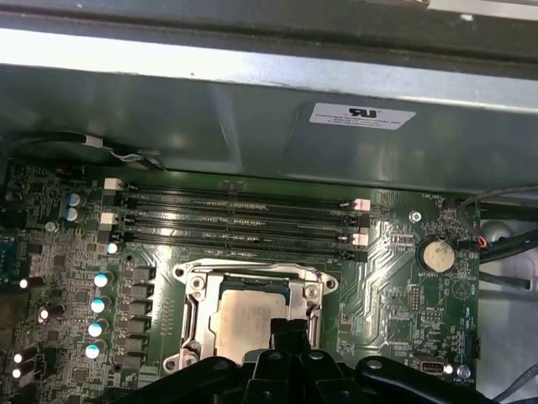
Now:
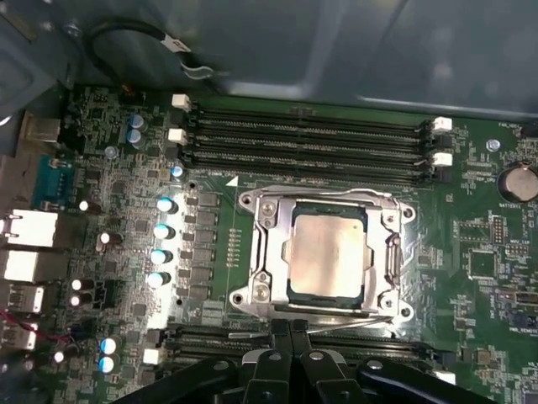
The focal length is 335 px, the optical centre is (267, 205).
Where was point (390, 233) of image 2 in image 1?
[311, 305]
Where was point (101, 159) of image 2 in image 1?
[42, 233]
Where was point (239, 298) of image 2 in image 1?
[171, 364]
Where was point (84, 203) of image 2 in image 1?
[24, 281]
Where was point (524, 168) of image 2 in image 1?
[441, 242]
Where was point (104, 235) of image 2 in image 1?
[44, 311]
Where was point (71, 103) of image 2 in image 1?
[12, 179]
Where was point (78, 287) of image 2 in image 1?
[19, 360]
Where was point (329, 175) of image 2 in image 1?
[258, 247]
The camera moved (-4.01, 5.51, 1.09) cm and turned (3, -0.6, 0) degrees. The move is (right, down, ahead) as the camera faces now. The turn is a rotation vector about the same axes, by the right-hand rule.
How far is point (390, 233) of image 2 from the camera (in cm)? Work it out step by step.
Match in image 1: (311, 305)
Lens distortion: small
Without the rotation = (311, 305) rotated by (-3, 0.6, 0) degrees = (315, 325)
Disparity in y = 325 - 233 = 92 px
Pixels from centre = 325 - 205 = 120 px
Depth = (focal length * move down - pixels from centre * move ahead) / disparity = (335 * 5.51 - 120 * 1.09) / 92 = (1845.85 - 130.8) / 92 = 1715.05 / 92 = 18.6 cm
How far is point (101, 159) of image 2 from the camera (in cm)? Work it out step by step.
Match in image 1: (42, 233)
Lens distortion: small
Without the rotation = (42, 233) rotated by (-3, 0.6, 0) degrees = (46, 250)
Disparity in y = 250 - 159 = 91 px
Pixels from centre = 250 - 205 = 45 px
Depth = (focal length * move down - pixels from centre * move ahead) / disparity = (335 * 5.51 - 45 * 1.09) / 91 = (1845.85 - 49.05) / 91 = 1796.8 / 91 = 19.7 cm
